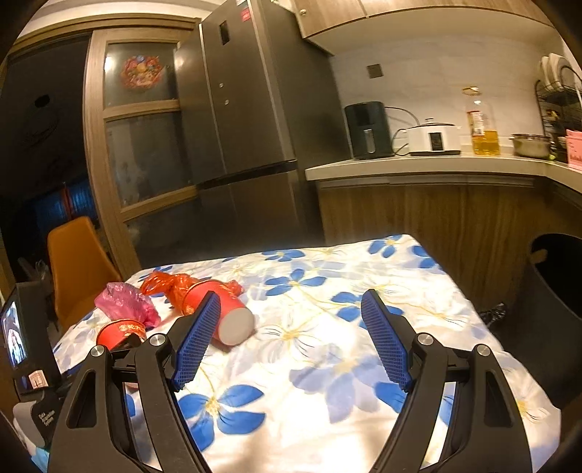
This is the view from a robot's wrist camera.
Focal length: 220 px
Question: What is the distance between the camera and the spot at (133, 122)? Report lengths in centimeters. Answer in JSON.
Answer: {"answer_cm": 95.7}

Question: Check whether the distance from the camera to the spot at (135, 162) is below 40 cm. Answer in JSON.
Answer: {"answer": false}

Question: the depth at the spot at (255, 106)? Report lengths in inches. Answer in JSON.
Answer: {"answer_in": 31.5}

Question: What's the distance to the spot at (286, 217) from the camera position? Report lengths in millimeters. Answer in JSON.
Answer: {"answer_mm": 937}

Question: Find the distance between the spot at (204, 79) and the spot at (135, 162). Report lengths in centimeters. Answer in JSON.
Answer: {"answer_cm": 60.6}

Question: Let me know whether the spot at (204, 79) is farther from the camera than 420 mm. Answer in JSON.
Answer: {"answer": true}

